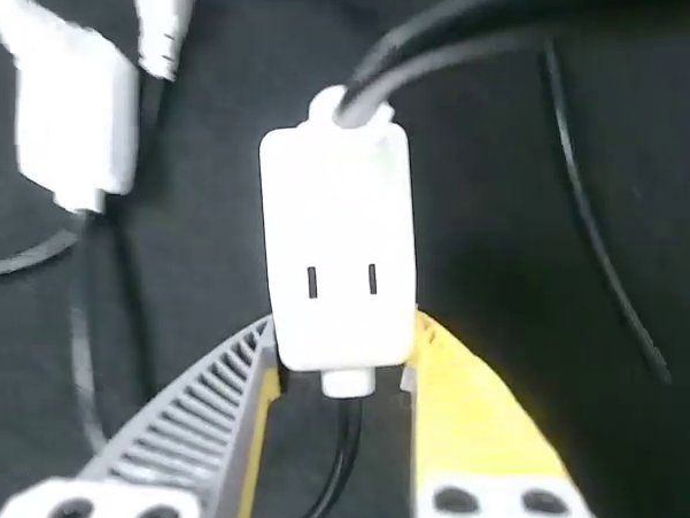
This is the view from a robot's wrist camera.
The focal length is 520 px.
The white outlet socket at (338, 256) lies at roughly 0.107 meters from the camera.
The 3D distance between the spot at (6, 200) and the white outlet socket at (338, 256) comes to 0.144 meters.
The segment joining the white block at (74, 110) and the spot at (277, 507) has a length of 0.145 meters.
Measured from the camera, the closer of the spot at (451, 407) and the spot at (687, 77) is the spot at (451, 407).
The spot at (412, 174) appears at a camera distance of 0.181 meters.
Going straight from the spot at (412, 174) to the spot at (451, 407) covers 0.101 meters.
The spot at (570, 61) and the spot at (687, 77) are 0.040 meters apart.
